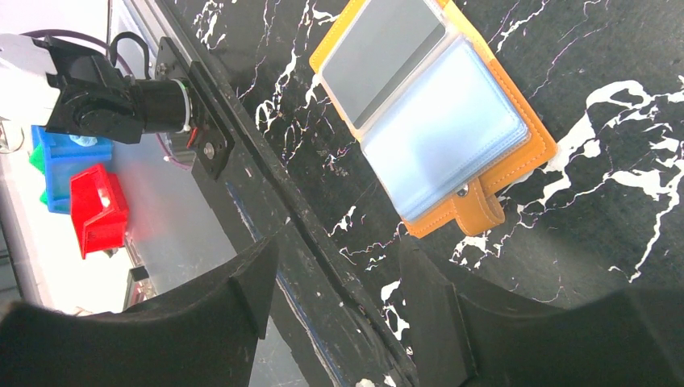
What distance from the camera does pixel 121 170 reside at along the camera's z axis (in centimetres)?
71.1

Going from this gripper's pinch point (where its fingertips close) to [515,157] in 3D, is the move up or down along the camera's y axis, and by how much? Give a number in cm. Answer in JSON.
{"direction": "up", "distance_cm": 3.8}

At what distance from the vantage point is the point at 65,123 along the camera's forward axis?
32.7 cm

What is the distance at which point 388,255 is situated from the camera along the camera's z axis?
261 millimetres

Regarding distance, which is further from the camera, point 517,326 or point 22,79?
point 22,79

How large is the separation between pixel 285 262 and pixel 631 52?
1.014ft

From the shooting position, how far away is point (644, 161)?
150mm

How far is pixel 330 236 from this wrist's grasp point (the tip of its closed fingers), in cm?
15.5

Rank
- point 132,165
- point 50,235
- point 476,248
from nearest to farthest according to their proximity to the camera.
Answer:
1. point 476,248
2. point 132,165
3. point 50,235

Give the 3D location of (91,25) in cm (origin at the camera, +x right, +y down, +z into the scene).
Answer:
(-43.4, -29.7, 59.7)

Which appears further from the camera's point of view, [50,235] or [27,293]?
[50,235]

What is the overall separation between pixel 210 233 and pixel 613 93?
0.447 m

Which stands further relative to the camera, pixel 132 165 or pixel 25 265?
pixel 25 265

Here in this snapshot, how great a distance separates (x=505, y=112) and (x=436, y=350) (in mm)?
121

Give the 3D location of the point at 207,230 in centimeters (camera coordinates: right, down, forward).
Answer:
(-18.4, 4.6, 47.5)

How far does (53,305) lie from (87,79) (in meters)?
2.227

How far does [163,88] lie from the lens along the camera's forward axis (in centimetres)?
39.4

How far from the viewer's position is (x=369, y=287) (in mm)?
282

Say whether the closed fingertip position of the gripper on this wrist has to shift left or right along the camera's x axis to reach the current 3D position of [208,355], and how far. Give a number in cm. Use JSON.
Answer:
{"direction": "left", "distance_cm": 2.6}

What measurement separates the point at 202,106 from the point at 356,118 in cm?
24.5

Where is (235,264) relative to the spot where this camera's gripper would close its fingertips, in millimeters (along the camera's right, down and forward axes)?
(-31, 1, -43)

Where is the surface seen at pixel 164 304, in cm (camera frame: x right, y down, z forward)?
(-3.9, 2.3, 7.5)

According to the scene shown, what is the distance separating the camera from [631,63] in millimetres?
146

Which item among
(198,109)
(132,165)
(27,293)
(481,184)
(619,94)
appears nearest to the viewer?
(619,94)

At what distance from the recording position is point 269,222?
0.370 metres

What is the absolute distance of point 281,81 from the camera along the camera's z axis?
0.308m

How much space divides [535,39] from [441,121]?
58 millimetres
